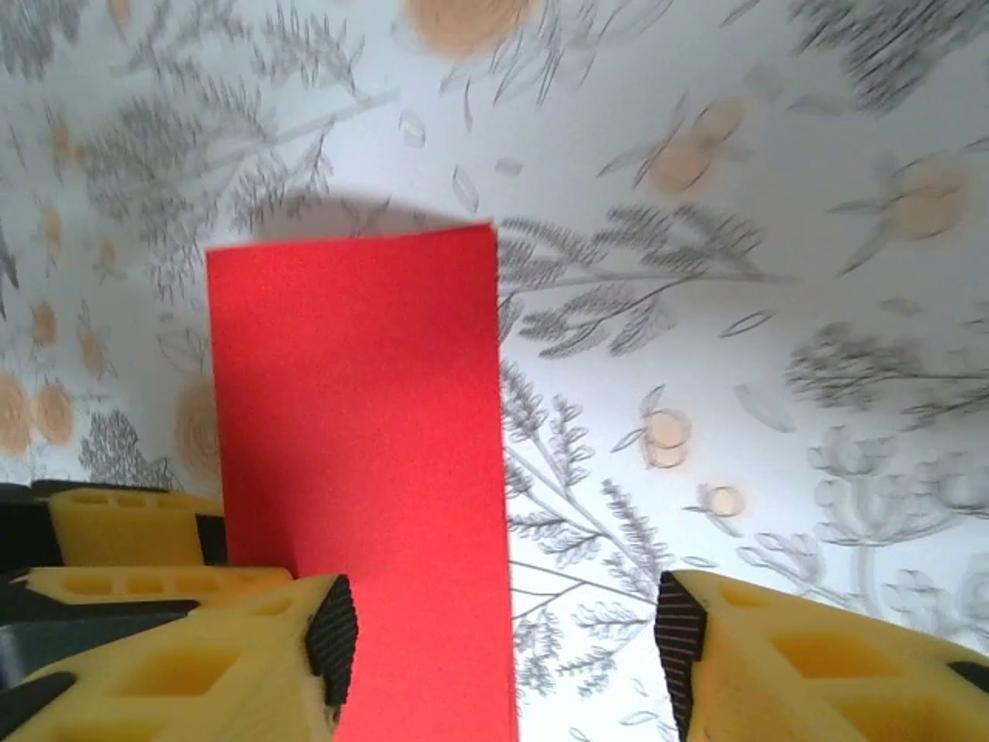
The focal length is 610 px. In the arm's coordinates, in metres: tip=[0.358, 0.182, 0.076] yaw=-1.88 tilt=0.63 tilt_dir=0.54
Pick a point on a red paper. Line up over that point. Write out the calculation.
Red paper: pixel (356, 347)
Going straight down, the gripper lands at: (624, 506)
Error right in the picture ~ -0.073 m
Error up in the picture ~ 0.040 m
Picture right, in the arm's axes = (cos(yaw), sin(yaw)) = (cos(-1.88), sin(-1.88)) = (-0.304, -0.953)
Picture up, in the arm's axes = (-sin(yaw), cos(yaw)) = (0.953, -0.304)
Move = error right * picture right + error up * picture up = -0.073 * (-0.304, -0.953) + 0.040 * (0.953, -0.304) = (0.060, 0.057) m
Goal = tip + move = (0.358, 0.182) + (0.060, 0.057) = (0.418, 0.239) m
Length of the move = sqrt(0.060**2 + 0.057**2) = 0.083 m
Lined up before moving (within 0.02 m)? 0.083 >= 0.02, so no
